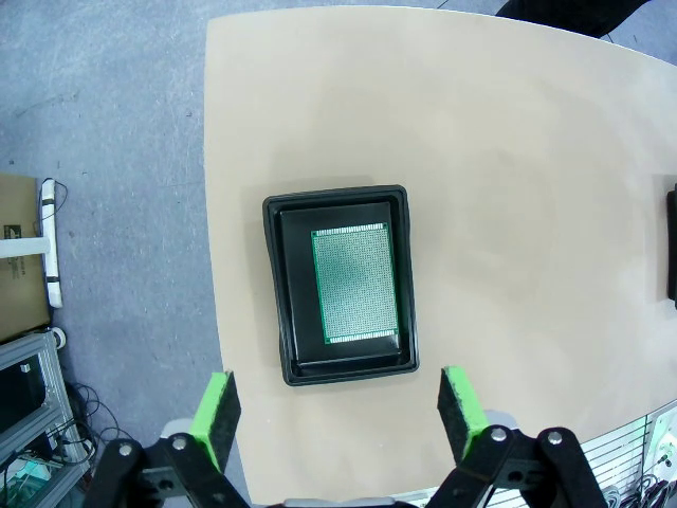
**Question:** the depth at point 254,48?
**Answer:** 14.6 in

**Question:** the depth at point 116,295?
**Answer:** 48.8 in

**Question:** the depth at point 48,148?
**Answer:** 45.5 in

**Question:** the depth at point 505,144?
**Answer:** 15.7 in

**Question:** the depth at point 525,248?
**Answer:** 16.2 in

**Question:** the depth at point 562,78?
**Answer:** 15.7 in

